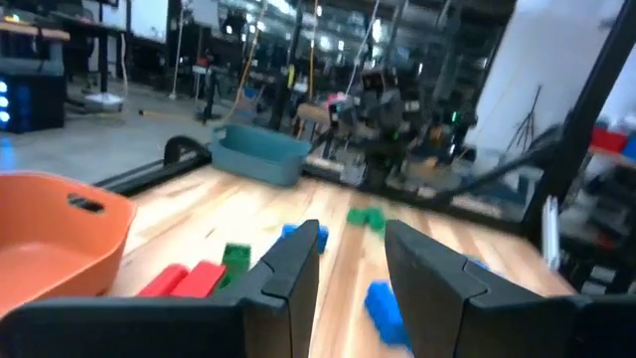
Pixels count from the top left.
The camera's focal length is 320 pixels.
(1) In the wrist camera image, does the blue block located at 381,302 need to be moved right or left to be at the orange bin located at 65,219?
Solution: left
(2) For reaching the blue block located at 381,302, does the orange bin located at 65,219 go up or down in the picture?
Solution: down
